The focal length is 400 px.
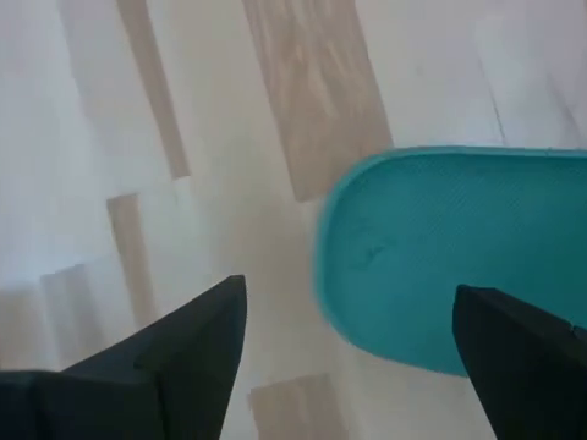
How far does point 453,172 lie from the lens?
0.529ft

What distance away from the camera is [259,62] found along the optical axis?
17.7 cm

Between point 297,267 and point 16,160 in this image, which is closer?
point 297,267

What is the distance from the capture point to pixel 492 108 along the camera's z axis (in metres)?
0.160

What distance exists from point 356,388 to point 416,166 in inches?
3.83

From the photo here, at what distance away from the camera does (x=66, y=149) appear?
0.193m

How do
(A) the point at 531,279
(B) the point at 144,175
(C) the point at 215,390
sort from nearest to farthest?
(C) the point at 215,390 < (A) the point at 531,279 < (B) the point at 144,175

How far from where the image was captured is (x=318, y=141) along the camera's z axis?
0.172m

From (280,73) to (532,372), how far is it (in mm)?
149

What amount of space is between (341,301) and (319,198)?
0.045m

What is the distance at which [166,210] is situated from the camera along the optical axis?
0.602 ft

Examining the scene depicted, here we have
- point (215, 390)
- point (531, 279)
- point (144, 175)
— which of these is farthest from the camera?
point (144, 175)

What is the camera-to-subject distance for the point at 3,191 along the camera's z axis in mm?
199

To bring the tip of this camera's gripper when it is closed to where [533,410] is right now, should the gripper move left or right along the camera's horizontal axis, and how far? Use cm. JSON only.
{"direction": "right", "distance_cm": 2.9}

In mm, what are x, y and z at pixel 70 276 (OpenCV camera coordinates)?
(-106, 27, 191)

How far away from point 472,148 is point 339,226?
6.4 centimetres

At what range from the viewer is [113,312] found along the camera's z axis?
18.7 cm

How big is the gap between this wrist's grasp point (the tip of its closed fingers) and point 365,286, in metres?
0.062

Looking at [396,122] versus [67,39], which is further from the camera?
[67,39]

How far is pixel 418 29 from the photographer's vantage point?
0.166 metres

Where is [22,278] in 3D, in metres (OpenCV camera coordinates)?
(-0.131, 0.028, 0.196)

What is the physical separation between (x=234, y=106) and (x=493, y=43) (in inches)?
4.46

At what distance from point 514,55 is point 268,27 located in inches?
4.14

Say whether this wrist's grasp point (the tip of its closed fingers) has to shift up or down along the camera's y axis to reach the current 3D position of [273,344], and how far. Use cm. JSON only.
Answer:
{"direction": "down", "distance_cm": 3.5}

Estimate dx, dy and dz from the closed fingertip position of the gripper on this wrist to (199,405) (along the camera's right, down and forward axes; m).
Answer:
(-0.033, 0.015, -0.034)

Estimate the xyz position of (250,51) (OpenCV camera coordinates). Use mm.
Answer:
(-19, -75, 178)

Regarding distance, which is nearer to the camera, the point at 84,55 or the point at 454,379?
the point at 454,379
